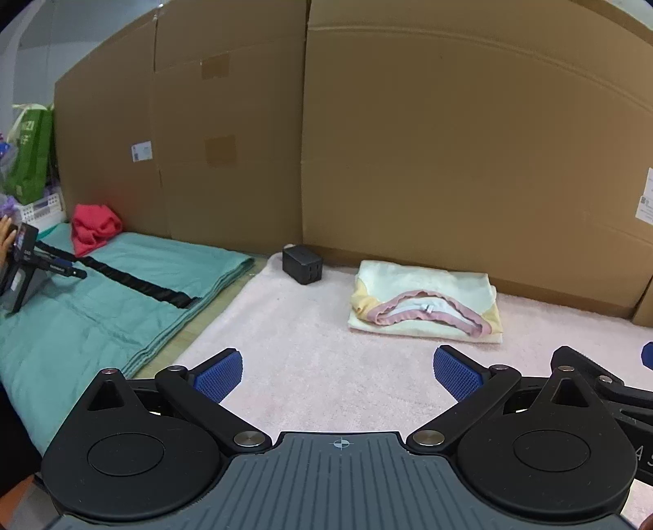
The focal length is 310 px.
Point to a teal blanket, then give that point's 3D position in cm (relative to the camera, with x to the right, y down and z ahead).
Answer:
(102,302), at (-38.4, 3.9, 40.2)

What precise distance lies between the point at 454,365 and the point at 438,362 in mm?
16

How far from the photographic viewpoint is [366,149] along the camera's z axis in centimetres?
40.4

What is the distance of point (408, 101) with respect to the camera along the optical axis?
13.81 inches

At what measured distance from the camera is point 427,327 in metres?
0.365

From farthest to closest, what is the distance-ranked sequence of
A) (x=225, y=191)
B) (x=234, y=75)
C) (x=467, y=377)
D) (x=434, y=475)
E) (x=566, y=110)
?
(x=225, y=191) → (x=234, y=75) → (x=566, y=110) → (x=467, y=377) → (x=434, y=475)

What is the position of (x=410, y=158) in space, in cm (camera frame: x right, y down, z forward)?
(10.5, -16.6, 39.3)

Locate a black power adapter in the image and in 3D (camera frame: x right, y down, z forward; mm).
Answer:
(302, 265), at (-47, -20, 455)

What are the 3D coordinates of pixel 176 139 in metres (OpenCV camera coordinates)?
(-0.309, -0.272, 0.498)

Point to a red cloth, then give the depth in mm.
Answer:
(94, 228), 592 mm

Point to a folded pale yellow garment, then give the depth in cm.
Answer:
[425,304], 38.6 cm

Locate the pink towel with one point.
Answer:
[310, 367]

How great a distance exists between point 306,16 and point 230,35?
0.141m

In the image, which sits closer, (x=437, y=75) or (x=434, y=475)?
(x=434, y=475)

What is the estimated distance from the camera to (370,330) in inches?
14.71

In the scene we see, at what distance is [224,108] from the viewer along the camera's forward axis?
444mm

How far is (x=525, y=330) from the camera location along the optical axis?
37.4 cm

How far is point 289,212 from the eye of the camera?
1.647ft

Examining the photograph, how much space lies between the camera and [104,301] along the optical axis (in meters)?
0.405

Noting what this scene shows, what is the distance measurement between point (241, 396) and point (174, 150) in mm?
488

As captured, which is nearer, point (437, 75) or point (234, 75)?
point (437, 75)

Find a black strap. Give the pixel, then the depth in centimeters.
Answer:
[139, 283], 45.3 centimeters

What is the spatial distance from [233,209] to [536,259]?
1.714 feet
